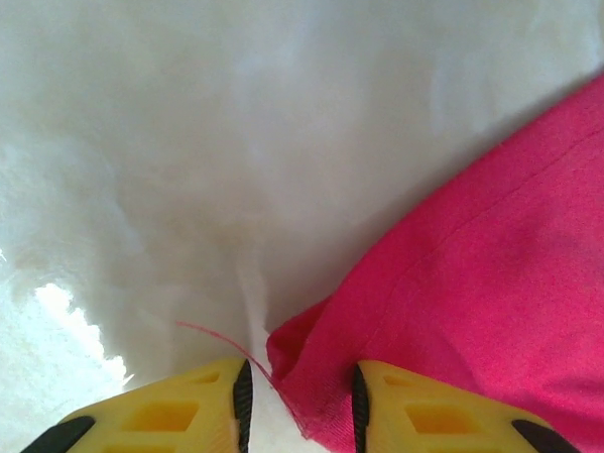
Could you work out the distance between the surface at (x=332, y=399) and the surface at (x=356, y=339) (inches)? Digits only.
0.6

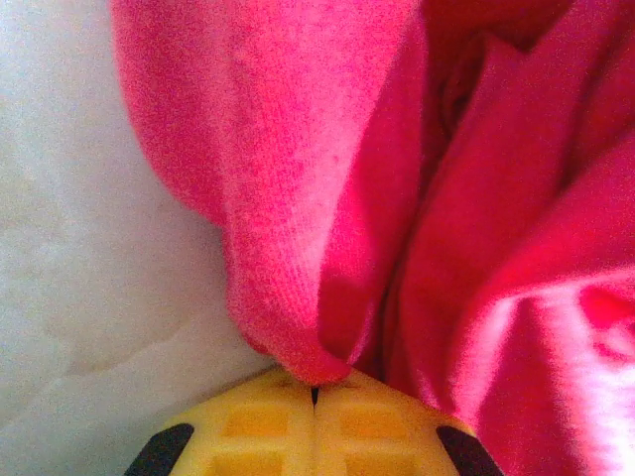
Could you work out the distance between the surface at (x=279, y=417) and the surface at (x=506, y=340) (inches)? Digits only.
1.7

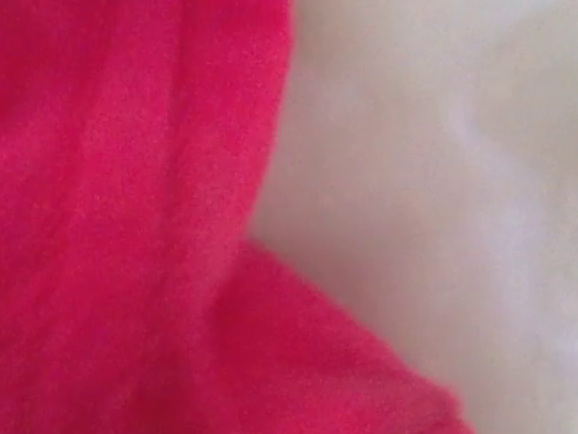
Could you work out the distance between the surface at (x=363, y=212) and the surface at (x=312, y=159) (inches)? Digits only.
0.4

